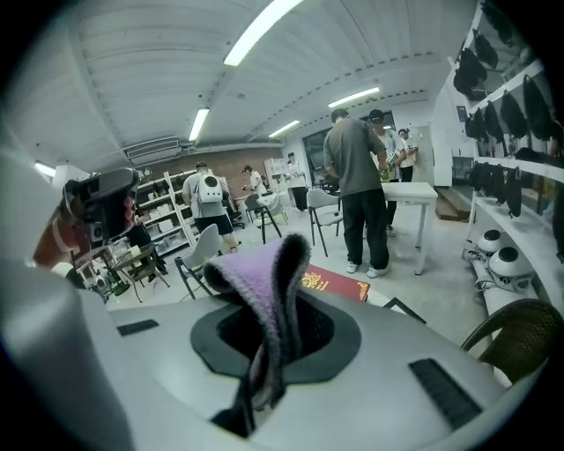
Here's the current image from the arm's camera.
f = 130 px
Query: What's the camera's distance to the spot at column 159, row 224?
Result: Maybe 259.6 centimeters.
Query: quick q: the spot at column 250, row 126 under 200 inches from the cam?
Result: yes
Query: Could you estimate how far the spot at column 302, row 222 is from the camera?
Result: Looks like 290.5 centimeters.
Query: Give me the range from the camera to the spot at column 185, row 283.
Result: It's roughly 105.1 centimeters from the lens.
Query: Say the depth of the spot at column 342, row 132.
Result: Around 84.1 centimeters.
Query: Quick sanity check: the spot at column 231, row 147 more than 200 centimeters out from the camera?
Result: yes
